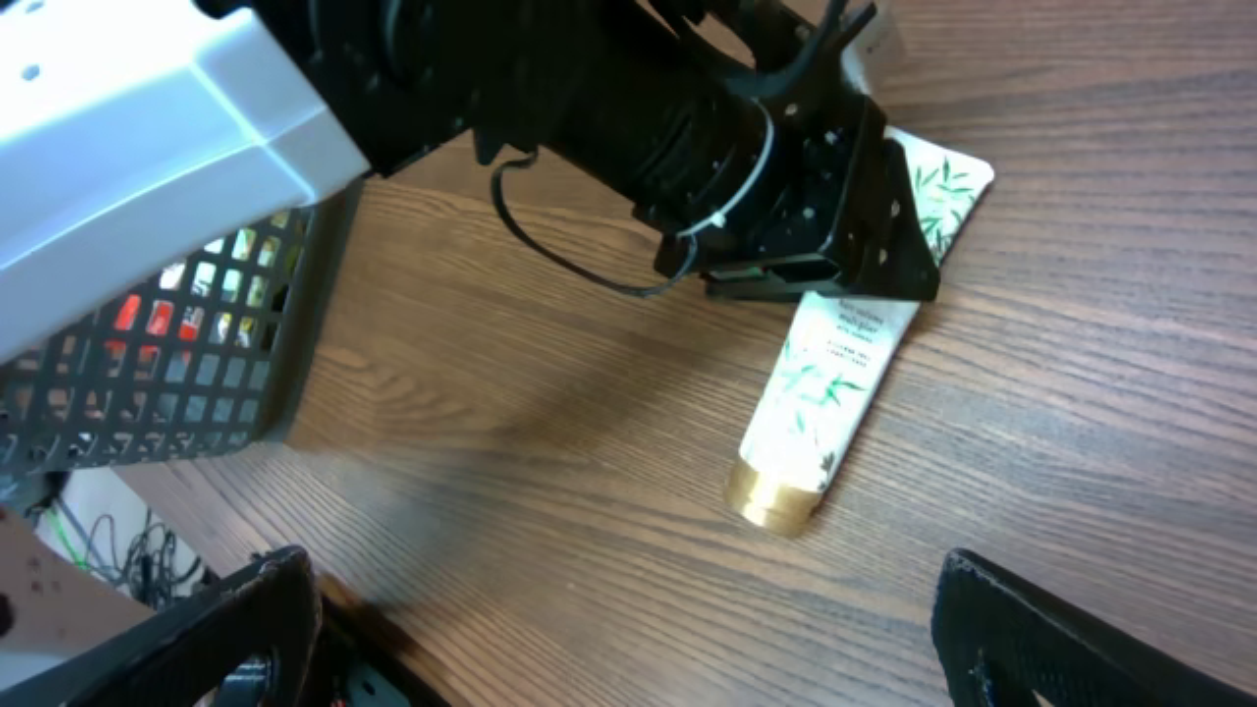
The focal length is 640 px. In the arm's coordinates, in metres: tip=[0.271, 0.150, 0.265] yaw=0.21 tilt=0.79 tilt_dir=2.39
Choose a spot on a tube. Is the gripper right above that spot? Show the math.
Tube: pixel (835, 383)
Going straight down, the gripper lands at: (890, 509)
Error right in the picture: about -0.018 m
Error up in the picture: about 0.063 m
Picture right, in the arm's axes = (cos(yaw), sin(yaw)) = (cos(0.21), sin(0.21)) = (0.978, 0.208)
Picture up, in the arm's axes = (-sin(yaw), cos(yaw)) = (-0.208, 0.978)
Move = error right * picture right + error up * picture up = -0.018 * (0.978, 0.208) + 0.063 * (-0.208, 0.978) = (-0.031, 0.058) m
Target = tip + move = (0.271, 0.150) + (-0.031, 0.058) = (0.240, 0.208) m
Distance to move = sqrt((-0.031)^2 + 0.058^2) = 0.066 m
Lined up (within 0.02 m)? 0.066 >= 0.02, so no
